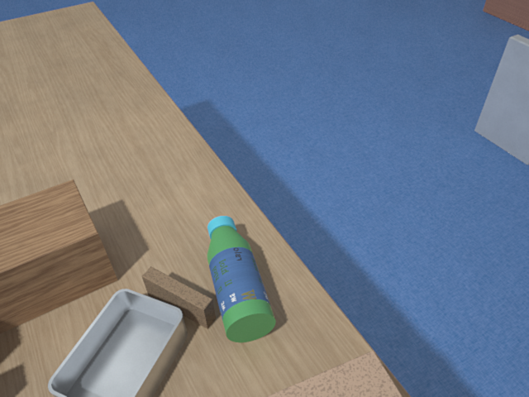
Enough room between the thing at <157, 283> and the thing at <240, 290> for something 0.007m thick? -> No.
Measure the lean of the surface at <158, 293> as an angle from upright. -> 0 degrees.
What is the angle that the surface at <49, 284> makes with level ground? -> 90 degrees.
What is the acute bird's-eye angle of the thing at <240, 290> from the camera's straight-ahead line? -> 15 degrees.
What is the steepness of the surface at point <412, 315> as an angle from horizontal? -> 0 degrees.
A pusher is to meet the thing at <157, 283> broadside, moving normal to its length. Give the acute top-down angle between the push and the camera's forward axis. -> 31 degrees.
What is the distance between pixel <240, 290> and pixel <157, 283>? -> 0.083m.
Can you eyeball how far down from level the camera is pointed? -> 45 degrees.
